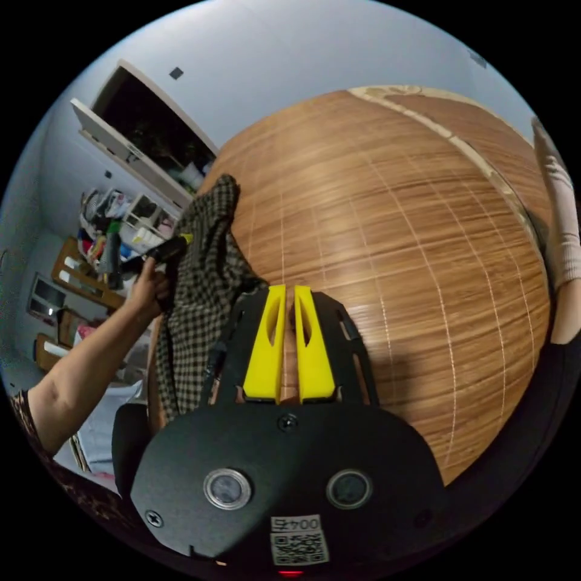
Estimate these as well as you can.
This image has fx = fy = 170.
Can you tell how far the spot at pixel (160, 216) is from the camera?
Approximately 1774 millimetres
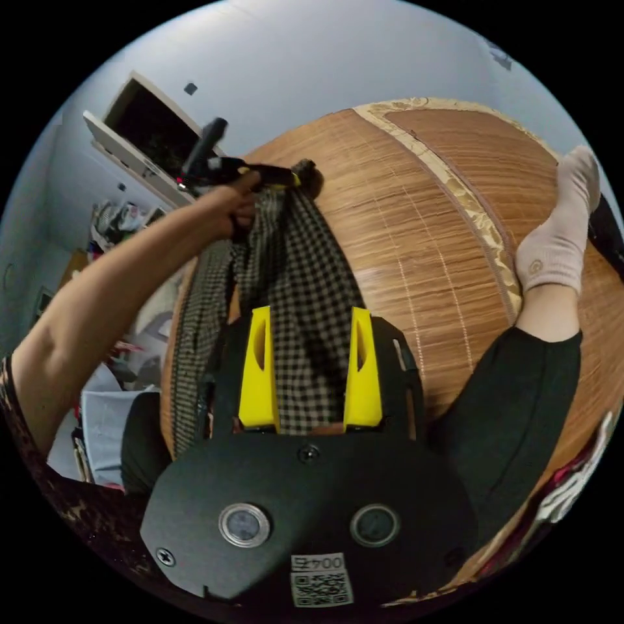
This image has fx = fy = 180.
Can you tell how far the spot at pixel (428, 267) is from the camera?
Approximately 235 millimetres
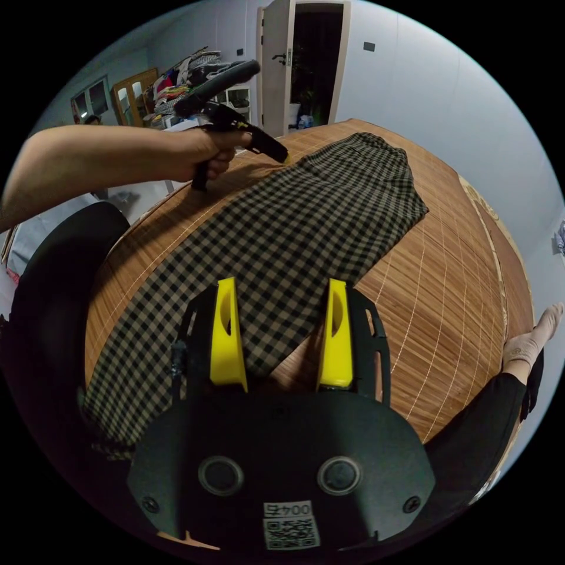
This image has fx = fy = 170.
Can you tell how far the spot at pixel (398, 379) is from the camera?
Approximately 153 millimetres
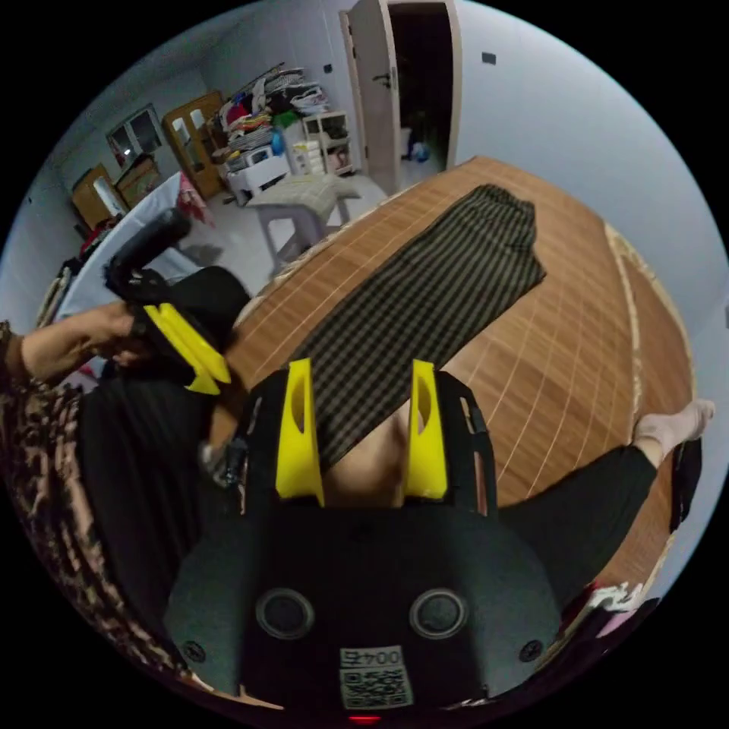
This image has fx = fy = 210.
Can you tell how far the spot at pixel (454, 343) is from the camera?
Approximately 328 millimetres
